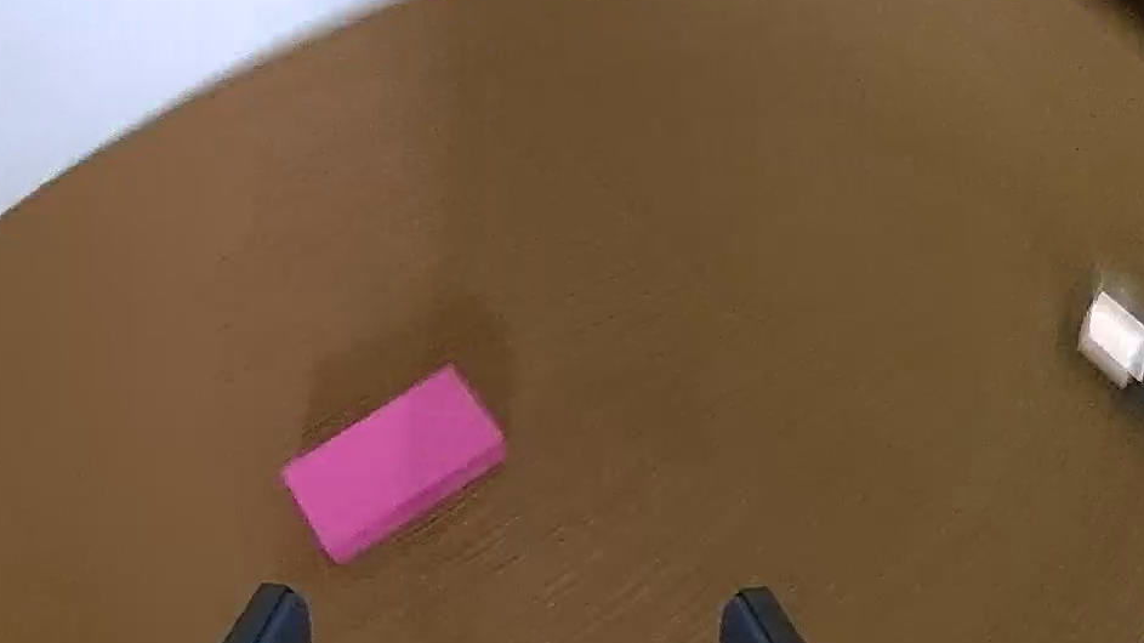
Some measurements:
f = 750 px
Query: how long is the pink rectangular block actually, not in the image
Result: 6.7 cm
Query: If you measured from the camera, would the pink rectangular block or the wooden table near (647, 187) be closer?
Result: The pink rectangular block
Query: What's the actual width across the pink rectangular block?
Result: 3.7 cm
